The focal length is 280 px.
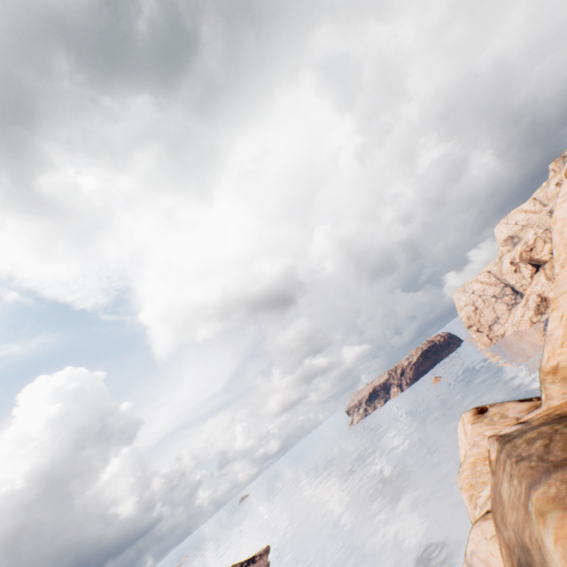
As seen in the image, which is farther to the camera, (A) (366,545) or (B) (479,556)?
(A) (366,545)

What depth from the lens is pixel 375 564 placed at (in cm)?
5150

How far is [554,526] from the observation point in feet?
14.4

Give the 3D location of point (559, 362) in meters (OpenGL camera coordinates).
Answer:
(10.48, -3.01, -10.77)

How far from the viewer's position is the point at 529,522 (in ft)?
16.5

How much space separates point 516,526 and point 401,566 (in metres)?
60.3

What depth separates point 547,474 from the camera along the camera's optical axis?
5199mm

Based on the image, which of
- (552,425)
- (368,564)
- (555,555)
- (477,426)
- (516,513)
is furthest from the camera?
(368,564)

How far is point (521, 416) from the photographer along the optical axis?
1717cm

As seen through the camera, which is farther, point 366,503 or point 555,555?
point 366,503

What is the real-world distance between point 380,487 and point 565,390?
291 ft

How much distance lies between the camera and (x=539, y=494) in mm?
5016

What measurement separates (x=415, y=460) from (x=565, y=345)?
8672 cm

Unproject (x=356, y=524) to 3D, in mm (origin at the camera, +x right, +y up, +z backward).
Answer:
(18015, -59503, -69875)

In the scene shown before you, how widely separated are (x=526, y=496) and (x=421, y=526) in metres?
64.9

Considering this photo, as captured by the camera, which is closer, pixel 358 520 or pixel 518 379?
pixel 358 520

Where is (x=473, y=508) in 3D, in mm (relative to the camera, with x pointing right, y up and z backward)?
(9599, -11389, -14320)

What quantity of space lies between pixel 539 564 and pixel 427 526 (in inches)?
2506

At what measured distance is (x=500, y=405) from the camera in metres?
21.0

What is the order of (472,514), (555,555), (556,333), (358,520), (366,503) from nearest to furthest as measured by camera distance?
1. (555,555)
2. (556,333)
3. (472,514)
4. (358,520)
5. (366,503)

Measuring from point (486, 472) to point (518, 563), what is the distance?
42.3ft

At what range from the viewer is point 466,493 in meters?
15.5

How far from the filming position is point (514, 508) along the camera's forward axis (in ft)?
18.4
